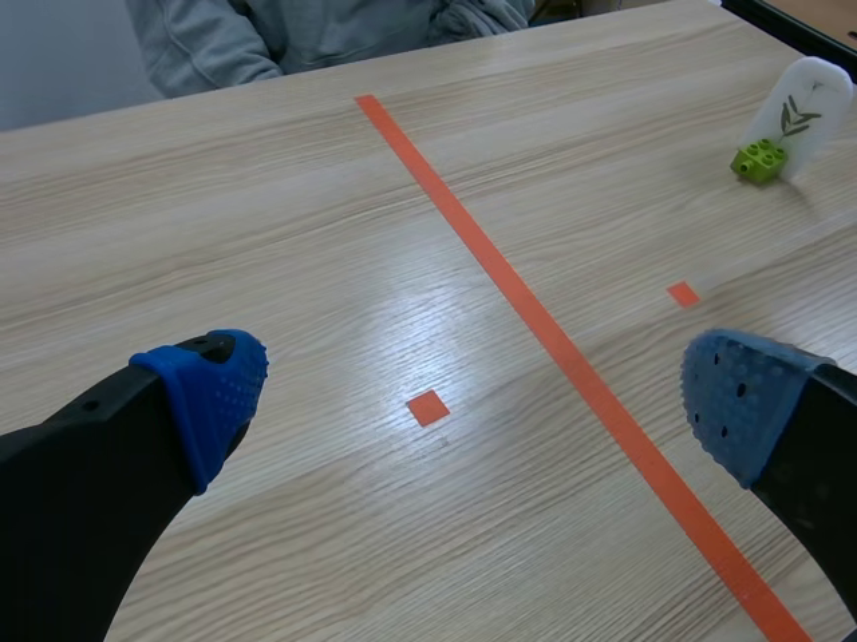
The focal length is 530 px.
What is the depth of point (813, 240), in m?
0.422
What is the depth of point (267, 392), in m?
0.320
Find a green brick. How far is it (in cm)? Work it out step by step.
Pixel: (759, 161)
Opposite edges: (741, 150), (779, 172)
Span in pixels = √((779 − 741)² + (172 − 150)²) = 44 px
Actual span ≈ 3.9 cm
Distance from the camera = focal length × actual span ÷ span in pixels = 530 × 3.9 ÷ 44 = 47.0 cm
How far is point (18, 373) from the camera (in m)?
0.316
